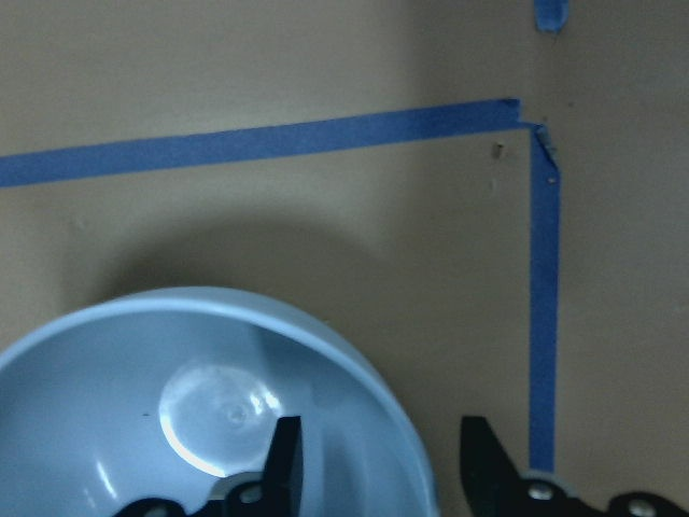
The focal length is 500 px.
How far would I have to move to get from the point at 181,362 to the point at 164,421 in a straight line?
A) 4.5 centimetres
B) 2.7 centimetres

B) 2.7 centimetres

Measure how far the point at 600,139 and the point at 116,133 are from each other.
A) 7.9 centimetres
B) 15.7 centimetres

B) 15.7 centimetres

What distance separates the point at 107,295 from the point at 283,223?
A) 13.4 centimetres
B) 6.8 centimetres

B) 6.8 centimetres

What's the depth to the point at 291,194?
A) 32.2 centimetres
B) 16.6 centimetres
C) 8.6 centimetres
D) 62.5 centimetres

B) 16.6 centimetres

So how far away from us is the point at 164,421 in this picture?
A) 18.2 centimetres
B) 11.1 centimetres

A) 18.2 centimetres

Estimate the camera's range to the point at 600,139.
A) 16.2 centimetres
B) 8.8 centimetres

A) 16.2 centimetres

